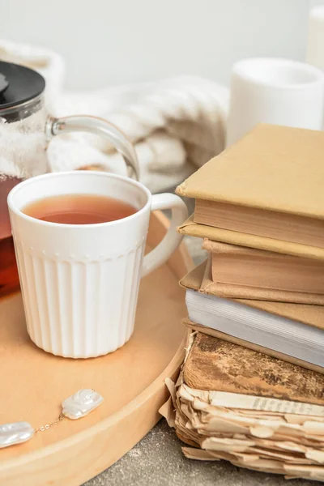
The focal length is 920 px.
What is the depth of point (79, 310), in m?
0.54
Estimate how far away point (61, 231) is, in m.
0.51
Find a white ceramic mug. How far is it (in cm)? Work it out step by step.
Pixel: (86, 263)
Edge pixels: (61, 355), (110, 174)
Size in the image = sqrt((110 - 61)^2 + (355 - 174)^2) = 188 px
Real size ≈ 11.0 cm
Depth = focal length * real size / size in the image = 920 * 11.0 / 188 = 53.8 cm
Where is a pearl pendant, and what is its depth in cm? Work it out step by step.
Pixel: (81, 403)
Edge pixels: (62, 413), (100, 394)
Size in the image = sqrt((100 - 62)^2 + (413 - 394)^2) = 42 px
Real size ≈ 2.3 cm
Depth = focal length * real size / size in the image = 920 * 2.3 / 42 = 50.4 cm
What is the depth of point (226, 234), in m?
0.51
